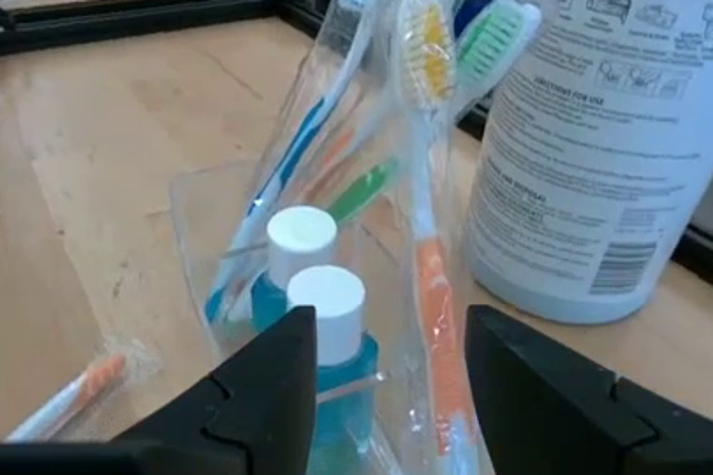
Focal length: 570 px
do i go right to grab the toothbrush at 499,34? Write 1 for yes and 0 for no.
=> 1
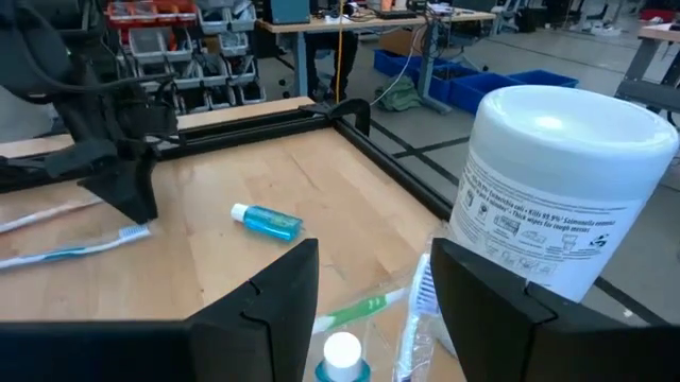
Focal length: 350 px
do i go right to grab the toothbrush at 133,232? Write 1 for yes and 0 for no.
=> 0
